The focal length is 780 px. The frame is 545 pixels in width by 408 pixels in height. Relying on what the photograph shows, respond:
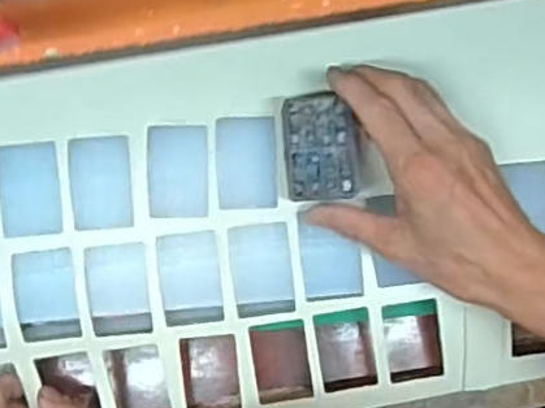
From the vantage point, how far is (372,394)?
0.507 metres

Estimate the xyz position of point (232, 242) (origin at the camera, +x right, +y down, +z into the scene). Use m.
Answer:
(-0.026, 0.025, 0.501)

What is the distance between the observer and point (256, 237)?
1.645 ft

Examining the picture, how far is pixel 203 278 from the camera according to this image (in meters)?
0.500

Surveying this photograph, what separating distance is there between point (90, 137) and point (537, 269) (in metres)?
0.282

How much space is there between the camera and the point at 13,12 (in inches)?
13.45

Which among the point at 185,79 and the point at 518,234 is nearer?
the point at 518,234

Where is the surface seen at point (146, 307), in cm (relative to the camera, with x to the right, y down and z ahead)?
(-8.1, 6.6, 50.0)

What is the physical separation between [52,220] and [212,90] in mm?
131

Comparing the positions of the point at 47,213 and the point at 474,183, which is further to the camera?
the point at 47,213

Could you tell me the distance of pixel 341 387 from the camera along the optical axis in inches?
19.98

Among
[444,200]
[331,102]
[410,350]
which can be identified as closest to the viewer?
[444,200]

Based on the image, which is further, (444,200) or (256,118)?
(256,118)

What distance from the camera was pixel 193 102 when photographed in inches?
19.69

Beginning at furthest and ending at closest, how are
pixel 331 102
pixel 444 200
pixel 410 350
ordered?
pixel 410 350 → pixel 331 102 → pixel 444 200

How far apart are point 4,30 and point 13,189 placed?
236 mm

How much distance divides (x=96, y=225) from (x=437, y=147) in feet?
0.720

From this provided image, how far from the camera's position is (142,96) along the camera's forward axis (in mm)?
499

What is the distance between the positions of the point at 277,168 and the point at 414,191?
109 mm

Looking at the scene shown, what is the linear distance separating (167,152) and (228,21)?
0.157m

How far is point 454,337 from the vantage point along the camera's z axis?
0.502 m

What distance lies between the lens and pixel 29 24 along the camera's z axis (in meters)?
0.346

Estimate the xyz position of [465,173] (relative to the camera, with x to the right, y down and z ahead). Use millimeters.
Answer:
(105, -17, 427)
